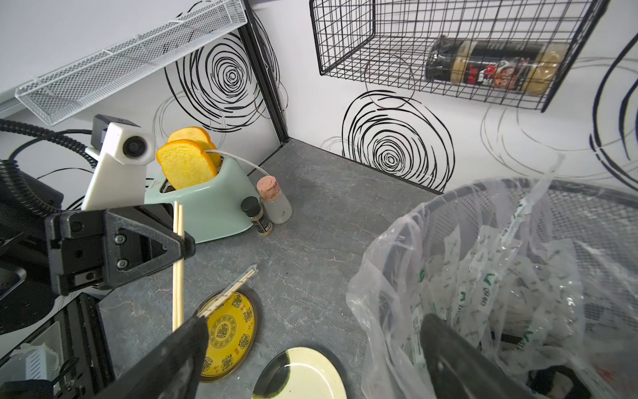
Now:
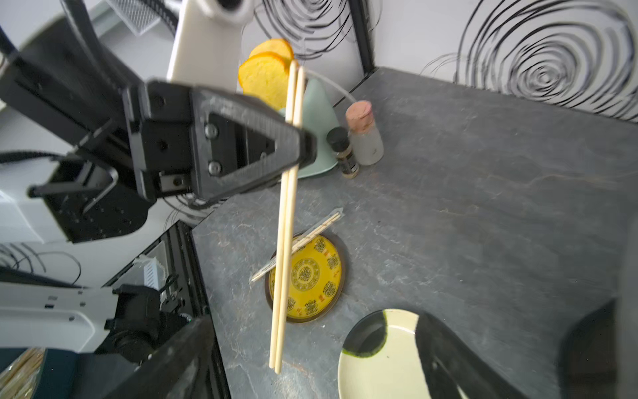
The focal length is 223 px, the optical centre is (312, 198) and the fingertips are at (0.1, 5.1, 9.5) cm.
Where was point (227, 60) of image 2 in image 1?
[134, 186]
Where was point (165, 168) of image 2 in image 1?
[80, 269]
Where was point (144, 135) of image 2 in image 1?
[63, 249]
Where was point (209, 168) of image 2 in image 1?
[118, 264]
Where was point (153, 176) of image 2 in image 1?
[68, 276]
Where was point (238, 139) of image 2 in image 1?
[143, 241]
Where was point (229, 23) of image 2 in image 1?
[136, 165]
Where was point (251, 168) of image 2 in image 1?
[150, 262]
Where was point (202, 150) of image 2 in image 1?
[112, 252]
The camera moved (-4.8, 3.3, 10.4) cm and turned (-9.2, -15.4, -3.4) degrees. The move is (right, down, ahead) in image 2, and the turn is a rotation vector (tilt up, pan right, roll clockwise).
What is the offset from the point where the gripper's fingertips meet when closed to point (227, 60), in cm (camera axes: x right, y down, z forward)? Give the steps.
Match in image 1: (134, 186)
Lens distortion: small, but non-square pixels can throw off triangulation
Depth by eye ~ 15.8 cm
Right of the camera ~ -6.0 cm
Down from the camera ~ -9.1 cm
From the fingertips = (right, down, depth) - fingertips = (-6.0, -9.1, 15.8) - (0.1, 5.1, 9.5) = (-6.1, -14.2, 6.3) cm
Between the fingers? no
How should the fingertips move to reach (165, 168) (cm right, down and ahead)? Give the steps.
Match in image 1: (80, 269)
Lens distortion: small, but non-square pixels can throw off triangulation
Depth by eye ~ 13.8 cm
Right of the camera ~ -9.1 cm
Down from the camera ~ -1.7 cm
From the fingertips = (right, down, depth) - fingertips = (-9.1, -1.7, 13.8) - (0.1, 5.1, 9.5) = (-9.2, -6.8, 4.3) cm
Between the fingers? no
